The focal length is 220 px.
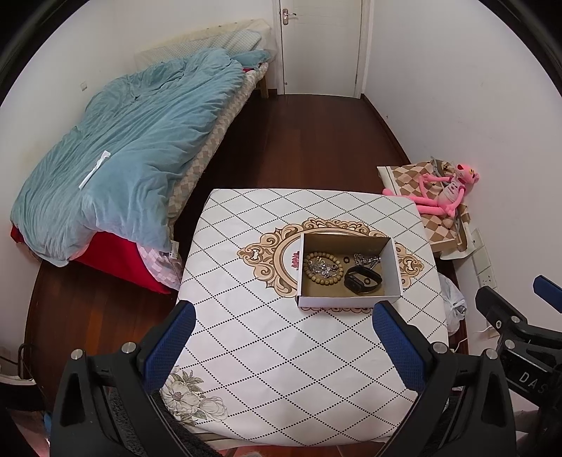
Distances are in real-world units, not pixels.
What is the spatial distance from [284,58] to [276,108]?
63.1 centimetres

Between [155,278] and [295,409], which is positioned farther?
[155,278]

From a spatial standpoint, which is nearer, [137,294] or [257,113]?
[137,294]

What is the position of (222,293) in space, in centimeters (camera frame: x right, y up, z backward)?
(-11.8, -10.7, -40.4)

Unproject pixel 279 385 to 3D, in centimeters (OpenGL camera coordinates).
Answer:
(-0.6, -25.0, -30.8)

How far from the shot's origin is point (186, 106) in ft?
2.140

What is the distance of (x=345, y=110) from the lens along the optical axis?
1.759 m

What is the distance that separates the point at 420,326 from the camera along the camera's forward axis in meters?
0.342

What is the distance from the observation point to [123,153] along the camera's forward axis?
0.421 meters

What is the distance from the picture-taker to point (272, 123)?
5.273 ft

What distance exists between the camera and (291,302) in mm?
391

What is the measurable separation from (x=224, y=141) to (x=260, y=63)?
787 mm

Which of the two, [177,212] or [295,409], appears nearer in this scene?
[295,409]

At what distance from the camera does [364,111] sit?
176.7 cm

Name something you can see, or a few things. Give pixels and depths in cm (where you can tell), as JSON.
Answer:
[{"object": "heavier silver chain", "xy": [367, 260]}, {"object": "open white cardboard box", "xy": [348, 301], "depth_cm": 33.6}, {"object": "white diamond-patterned counter", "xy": [274, 352], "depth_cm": 34.1}, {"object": "black wristband", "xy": [364, 280], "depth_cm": 40.4}]

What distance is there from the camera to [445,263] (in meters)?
0.802

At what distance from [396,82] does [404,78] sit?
5.46 inches

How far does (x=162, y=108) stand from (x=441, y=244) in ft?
4.137
